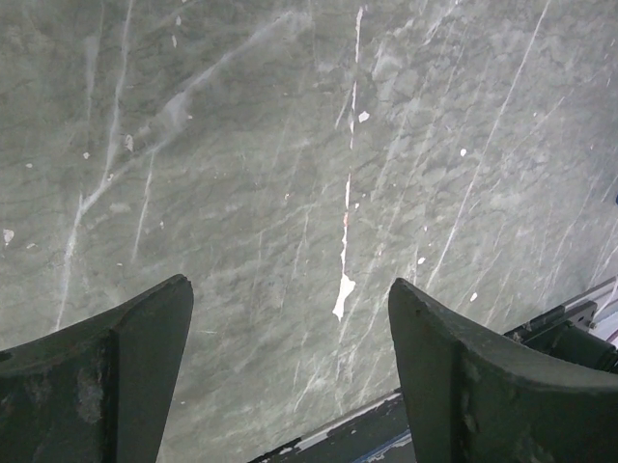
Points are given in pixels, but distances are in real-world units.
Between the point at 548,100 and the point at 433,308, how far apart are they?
362 mm

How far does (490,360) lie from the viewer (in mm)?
76

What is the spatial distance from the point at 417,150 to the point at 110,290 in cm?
22.5

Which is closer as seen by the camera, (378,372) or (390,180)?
(390,180)

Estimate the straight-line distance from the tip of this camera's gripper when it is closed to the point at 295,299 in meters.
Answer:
0.144

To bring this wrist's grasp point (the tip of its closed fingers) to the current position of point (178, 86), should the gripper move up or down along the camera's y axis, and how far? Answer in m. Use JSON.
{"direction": "up", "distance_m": 0.089}

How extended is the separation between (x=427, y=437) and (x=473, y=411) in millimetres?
32

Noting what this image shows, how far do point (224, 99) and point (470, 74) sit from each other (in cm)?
19.8

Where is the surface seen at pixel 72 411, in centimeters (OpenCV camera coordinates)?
(-4.2, 3.2, 7.3)

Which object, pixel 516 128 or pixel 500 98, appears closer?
pixel 500 98

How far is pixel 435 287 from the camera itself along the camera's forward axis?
0.379 meters

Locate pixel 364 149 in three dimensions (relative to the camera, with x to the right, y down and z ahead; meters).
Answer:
(0.037, -0.055, 0.281)

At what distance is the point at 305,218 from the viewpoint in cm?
27.2

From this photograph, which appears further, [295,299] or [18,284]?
[295,299]

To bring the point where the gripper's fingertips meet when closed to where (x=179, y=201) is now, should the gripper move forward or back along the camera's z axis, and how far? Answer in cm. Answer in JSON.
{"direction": "forward", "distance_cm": 7.3}

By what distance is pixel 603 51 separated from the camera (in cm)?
40.7

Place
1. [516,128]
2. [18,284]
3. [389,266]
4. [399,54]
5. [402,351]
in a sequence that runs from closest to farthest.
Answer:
[402,351]
[18,284]
[399,54]
[389,266]
[516,128]

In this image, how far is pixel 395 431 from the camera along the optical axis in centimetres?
42.3

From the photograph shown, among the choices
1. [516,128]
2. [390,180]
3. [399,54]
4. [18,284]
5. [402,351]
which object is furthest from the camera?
[516,128]

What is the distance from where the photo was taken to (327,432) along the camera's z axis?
14.23 inches

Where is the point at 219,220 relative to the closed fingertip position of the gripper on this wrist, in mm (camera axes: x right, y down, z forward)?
(-44, -25, 89)

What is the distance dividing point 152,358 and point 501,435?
0.085 m

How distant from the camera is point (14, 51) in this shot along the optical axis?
0.164 meters

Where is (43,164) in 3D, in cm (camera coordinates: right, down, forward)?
(-11.7, -3.0, 18.2)

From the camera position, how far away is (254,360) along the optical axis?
0.287 m

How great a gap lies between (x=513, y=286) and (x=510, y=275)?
0.020 metres

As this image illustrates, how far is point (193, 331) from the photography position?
25.3 cm
